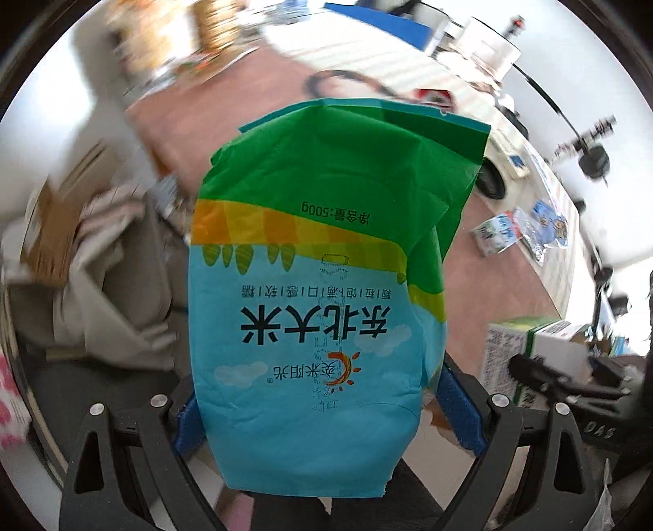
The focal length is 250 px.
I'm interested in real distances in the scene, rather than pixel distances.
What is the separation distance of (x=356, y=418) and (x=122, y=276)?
68.7 centimetres

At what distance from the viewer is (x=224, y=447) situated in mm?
75

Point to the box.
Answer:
(535,347)

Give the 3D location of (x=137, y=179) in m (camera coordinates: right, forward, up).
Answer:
(-0.502, 0.484, 0.252)

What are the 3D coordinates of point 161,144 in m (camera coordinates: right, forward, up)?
(-0.264, 0.294, 0.209)

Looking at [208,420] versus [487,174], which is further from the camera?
[487,174]

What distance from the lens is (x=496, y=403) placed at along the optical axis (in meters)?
0.063

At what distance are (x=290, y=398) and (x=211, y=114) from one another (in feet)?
1.404

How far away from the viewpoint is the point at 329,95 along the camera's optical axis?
36.5cm

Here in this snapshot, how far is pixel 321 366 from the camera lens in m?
0.083

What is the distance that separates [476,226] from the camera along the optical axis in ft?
1.169

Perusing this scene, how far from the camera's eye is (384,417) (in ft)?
0.289

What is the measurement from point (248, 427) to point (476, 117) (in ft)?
2.310

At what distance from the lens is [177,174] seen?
0.293 meters

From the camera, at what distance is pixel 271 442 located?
7.6cm

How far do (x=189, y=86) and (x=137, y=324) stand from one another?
0.552 meters

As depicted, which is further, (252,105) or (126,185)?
(126,185)

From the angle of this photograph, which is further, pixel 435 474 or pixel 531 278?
pixel 435 474
